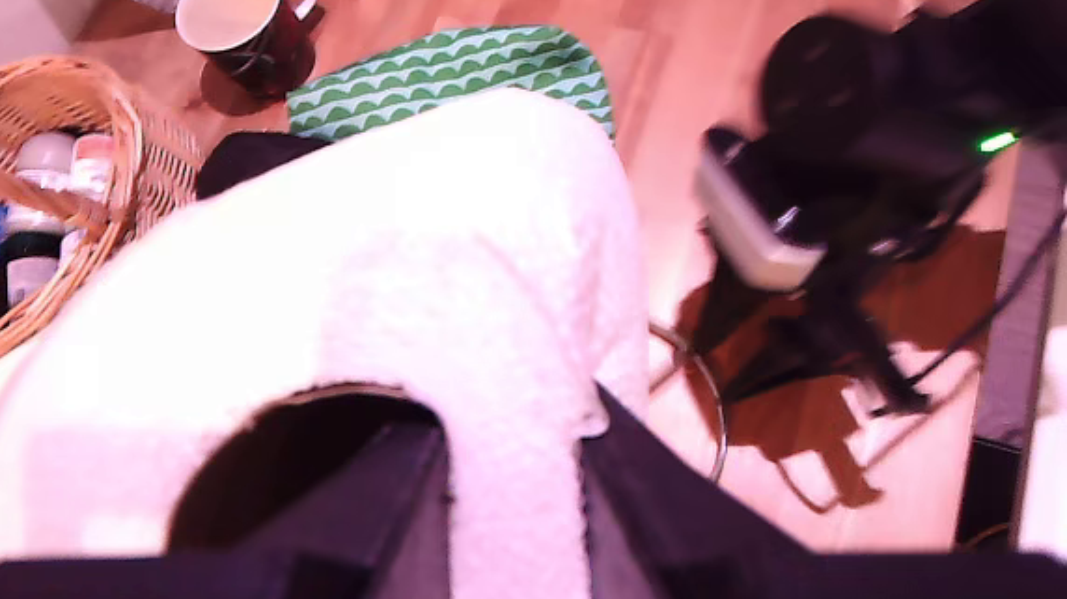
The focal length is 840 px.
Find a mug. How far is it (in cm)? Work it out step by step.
Pixel: (235, 17)
Endpoints: (175, 20), (304, 28)
Size in the image = sqrt((304 - 175)^2 + (28 - 20)^2) = 129 px
Real size: about 9.2 cm
Depth = focal length * real size / size in the image = 840 * 9.2 / 129 = 59.9 cm
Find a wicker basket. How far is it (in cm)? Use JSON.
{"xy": [41, 94], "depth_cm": 59.4}
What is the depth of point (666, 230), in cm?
55.0
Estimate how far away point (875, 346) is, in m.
0.389
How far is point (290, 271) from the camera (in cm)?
10.2
